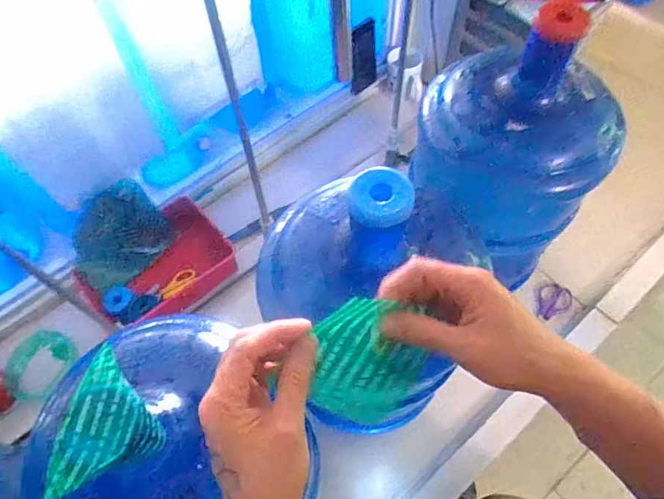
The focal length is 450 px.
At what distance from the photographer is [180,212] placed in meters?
0.920

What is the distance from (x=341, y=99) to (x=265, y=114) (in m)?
0.195

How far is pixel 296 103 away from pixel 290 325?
835 mm

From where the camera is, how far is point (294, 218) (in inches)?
19.65

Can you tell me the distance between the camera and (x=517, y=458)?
1424mm

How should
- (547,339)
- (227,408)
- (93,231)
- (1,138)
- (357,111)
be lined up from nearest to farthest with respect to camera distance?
1. (227,408)
2. (547,339)
3. (1,138)
4. (93,231)
5. (357,111)

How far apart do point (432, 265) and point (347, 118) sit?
2.782 ft

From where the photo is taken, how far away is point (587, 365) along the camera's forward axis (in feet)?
0.978

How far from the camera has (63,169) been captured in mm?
741

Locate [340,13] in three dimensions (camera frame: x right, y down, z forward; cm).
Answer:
(1.8, -50.7, 97.8)

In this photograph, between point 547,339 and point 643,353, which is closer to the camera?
point 547,339

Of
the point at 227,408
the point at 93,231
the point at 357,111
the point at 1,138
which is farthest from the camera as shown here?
the point at 357,111

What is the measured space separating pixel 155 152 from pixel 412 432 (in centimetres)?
66.3

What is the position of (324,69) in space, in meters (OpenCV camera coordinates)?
(-0.017, -0.411, 1.037)

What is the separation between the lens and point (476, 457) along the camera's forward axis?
71.1 cm

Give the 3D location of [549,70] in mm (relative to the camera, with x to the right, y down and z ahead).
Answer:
(252, -208, 531)

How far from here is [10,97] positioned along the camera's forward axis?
2.104 ft

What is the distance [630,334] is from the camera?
1750mm

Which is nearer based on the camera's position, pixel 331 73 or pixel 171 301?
pixel 171 301

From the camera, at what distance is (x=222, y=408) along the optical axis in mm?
271

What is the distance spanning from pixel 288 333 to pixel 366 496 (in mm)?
507

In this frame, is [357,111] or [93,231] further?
[357,111]

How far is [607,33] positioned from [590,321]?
123.5 centimetres
